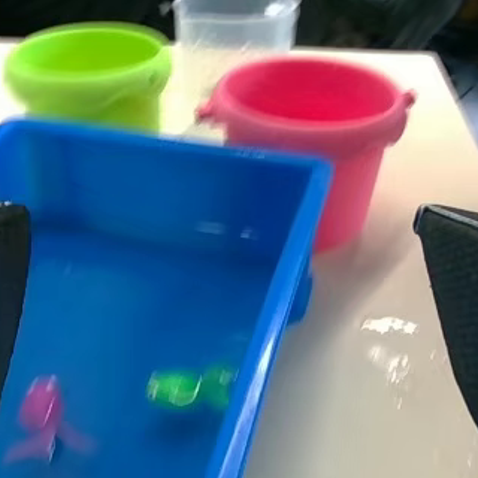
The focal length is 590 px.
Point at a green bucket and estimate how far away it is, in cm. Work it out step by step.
Location: (118, 78)
Edge pixels: (7, 59), (165, 81)
Apparent span = sqrt((165 - 7)**2 + (81 - 59)**2) = 160 px
Physical span ~ 10.7 cm
Depth = focal length * physical span / apparent span = 590 * 10.7 / 160 = 39.5 cm
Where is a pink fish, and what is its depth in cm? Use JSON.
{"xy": [41, 410], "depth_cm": 24.0}
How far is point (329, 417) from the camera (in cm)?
25.6
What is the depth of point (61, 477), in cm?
22.1
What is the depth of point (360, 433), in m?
0.249
